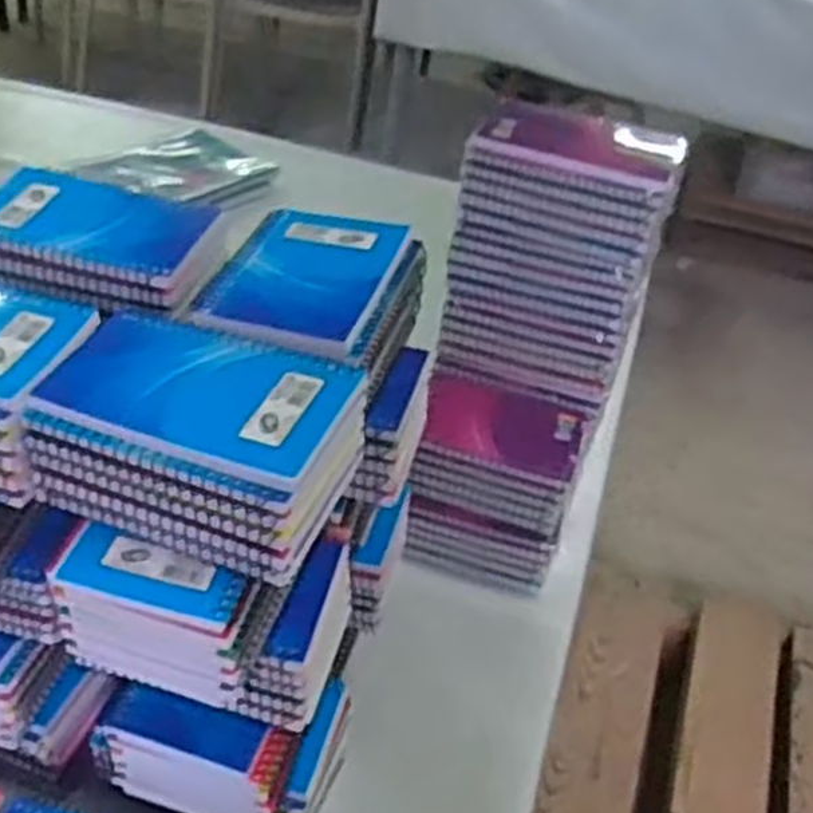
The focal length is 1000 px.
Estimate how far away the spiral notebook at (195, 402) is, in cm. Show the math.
Edge pixels: (52, 370), (360, 448)
Physical size ≈ 14.2 cm
Size in the image = √((360 − 52)² + (448 − 370)²) = 318 px
Distance = focal length × physical size ÷ size in the image = 1000 × 14.2 ÷ 318 = 44.7 cm
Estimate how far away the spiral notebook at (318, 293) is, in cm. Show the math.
Edge pixels: (190, 314), (418, 242)
Physical size ≈ 12.7 cm
Size in the image = √((418 − 190)² + (314 − 242)²) = 239 px
Distance = focal length × physical size ÷ size in the image = 1000 × 12.7 ÷ 239 = 53.1 cm
